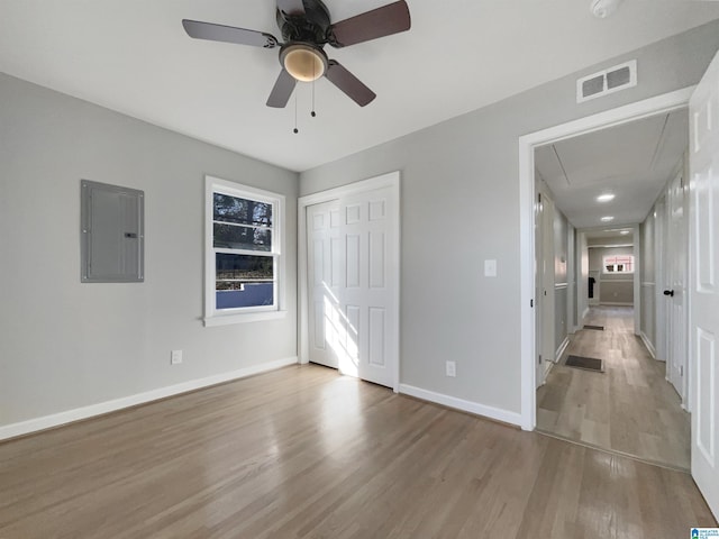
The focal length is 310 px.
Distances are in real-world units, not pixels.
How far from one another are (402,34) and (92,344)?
3.20 m

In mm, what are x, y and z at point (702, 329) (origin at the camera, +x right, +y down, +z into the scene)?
(1771, 310, 1576)

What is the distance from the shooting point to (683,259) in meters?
2.57

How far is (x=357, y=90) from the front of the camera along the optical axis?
185 cm

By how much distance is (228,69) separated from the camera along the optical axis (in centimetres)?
207

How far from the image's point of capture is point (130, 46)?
1861 mm

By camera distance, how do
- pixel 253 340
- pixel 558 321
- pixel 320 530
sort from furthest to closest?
pixel 558 321
pixel 253 340
pixel 320 530

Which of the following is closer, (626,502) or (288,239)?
(626,502)

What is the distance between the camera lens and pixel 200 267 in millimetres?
3145

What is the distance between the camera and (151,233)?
110 inches

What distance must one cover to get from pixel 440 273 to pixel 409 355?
2.80 ft

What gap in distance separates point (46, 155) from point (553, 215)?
5369mm

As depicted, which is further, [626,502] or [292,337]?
[292,337]

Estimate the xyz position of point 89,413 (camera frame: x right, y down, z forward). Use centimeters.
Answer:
(-218, 116, 246)

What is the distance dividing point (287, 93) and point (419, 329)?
2.17m

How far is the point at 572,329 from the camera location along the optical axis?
19.6ft

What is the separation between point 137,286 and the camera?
8.93ft

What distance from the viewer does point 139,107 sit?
8.32 feet

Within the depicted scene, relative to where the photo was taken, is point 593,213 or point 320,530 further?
point 593,213

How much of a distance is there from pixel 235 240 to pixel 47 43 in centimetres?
202

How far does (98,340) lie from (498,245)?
3.34 meters

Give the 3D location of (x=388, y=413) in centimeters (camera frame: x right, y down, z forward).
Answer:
(24, 120, 255)

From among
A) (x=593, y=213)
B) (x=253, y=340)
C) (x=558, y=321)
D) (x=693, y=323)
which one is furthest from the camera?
(x=593, y=213)
